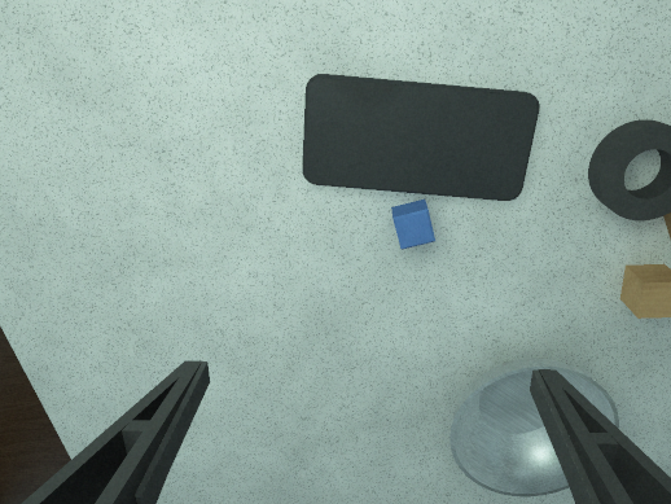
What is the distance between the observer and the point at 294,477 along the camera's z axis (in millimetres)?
457

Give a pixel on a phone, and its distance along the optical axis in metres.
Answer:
(417, 136), 0.322 metres

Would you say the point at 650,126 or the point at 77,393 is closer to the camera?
the point at 650,126

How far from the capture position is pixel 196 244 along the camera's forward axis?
37.1 centimetres

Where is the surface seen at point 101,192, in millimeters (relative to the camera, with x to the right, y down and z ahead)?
(-159, -41, 360)

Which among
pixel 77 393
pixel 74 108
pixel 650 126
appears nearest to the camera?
pixel 650 126

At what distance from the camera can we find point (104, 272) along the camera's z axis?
38.5 cm

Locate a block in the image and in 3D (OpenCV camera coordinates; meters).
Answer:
[413, 224], at (0.051, -0.018, 0.330)

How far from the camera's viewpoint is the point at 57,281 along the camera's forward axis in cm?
39.1

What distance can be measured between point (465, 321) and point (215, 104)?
234 mm

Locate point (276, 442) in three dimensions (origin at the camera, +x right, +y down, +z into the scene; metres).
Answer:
(-0.049, 0.160, 0.442)

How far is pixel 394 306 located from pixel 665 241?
195mm

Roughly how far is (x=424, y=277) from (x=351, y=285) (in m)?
0.05

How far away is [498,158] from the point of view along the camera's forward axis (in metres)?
0.32

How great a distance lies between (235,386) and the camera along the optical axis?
1.380 ft

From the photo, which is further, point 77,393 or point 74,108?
point 77,393

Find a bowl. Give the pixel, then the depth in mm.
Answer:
(514, 429), 417 mm

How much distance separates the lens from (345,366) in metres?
0.41

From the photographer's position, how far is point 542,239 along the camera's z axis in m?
0.35

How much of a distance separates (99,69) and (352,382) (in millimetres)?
284
